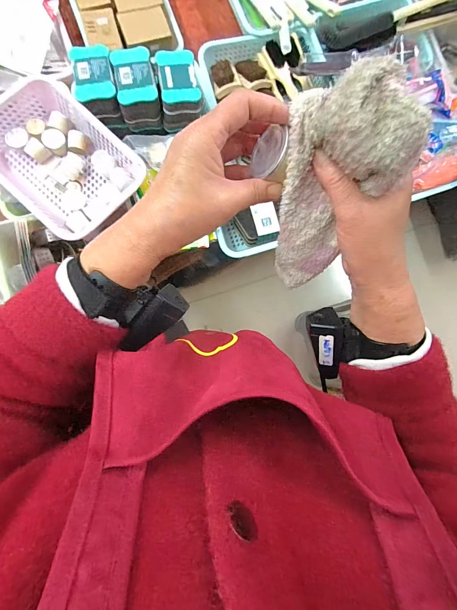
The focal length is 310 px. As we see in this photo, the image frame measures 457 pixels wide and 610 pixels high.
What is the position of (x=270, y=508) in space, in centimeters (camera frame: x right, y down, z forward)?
(2.3, 10.9, 16.5)

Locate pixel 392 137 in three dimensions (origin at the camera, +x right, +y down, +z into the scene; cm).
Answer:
(10.2, -10.4, 19.0)

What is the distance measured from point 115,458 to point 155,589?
60 millimetres

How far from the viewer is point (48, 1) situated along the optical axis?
2.327 feet

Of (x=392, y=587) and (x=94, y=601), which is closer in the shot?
(x=94, y=601)

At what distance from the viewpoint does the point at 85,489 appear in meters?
0.144

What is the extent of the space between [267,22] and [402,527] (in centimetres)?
105.8

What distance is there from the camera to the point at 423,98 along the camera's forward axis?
77.2 cm

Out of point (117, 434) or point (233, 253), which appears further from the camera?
point (233, 253)

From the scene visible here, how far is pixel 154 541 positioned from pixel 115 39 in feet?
3.129

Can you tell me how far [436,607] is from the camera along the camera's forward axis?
0.429ft

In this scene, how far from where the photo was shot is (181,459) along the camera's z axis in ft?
0.576

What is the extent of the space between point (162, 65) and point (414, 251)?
53.71 inches

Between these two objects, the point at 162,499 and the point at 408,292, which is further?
the point at 408,292

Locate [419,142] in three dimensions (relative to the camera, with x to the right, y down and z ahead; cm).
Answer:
(11.8, -10.1, 19.1)

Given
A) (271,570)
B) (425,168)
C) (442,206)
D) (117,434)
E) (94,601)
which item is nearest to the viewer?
(94,601)

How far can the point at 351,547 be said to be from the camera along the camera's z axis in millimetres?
154

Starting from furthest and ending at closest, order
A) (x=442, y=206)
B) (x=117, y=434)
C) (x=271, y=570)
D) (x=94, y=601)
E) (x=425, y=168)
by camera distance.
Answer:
(x=442, y=206) > (x=425, y=168) > (x=117, y=434) > (x=271, y=570) > (x=94, y=601)

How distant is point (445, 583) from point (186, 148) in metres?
0.274

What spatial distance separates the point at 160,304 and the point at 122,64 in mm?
642

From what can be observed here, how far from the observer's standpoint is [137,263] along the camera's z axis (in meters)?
0.231

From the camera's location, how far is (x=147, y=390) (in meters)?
0.212

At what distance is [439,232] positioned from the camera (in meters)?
1.416
